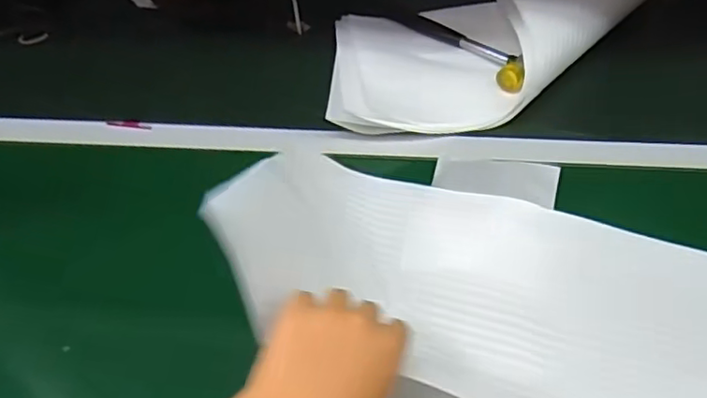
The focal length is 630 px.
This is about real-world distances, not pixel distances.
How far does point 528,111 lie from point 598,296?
9.07 inches

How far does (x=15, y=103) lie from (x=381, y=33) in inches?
18.66

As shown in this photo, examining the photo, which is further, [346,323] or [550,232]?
[550,232]

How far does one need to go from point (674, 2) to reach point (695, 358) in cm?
57.1

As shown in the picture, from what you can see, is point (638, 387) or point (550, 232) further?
point (550, 232)

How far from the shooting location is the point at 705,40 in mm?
789

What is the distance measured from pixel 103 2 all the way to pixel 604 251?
0.728m

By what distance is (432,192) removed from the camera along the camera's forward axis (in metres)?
0.550

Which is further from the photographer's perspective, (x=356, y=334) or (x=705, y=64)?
(x=705, y=64)

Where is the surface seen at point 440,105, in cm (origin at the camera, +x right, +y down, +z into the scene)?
(9.2, -9.8, 64.2)

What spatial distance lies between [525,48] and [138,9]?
0.538 meters

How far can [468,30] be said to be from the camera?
0.725m

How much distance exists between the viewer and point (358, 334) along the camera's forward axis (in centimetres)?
35.2

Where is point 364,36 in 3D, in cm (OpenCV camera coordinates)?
(1.5, -19.2, 73.4)

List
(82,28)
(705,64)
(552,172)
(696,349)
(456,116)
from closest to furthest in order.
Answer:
(696,349) < (552,172) < (456,116) < (705,64) < (82,28)

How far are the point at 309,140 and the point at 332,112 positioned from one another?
4.3cm

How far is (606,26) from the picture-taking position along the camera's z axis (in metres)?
0.678

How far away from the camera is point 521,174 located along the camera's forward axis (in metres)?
0.573

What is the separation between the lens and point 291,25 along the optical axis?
81.0 centimetres

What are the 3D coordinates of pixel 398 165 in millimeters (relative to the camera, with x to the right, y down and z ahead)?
(45, -33, 601)

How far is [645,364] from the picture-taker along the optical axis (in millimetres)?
447

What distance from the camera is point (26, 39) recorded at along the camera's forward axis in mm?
854

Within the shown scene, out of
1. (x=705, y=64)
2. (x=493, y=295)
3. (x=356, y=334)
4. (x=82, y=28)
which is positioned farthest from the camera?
(x=82, y=28)
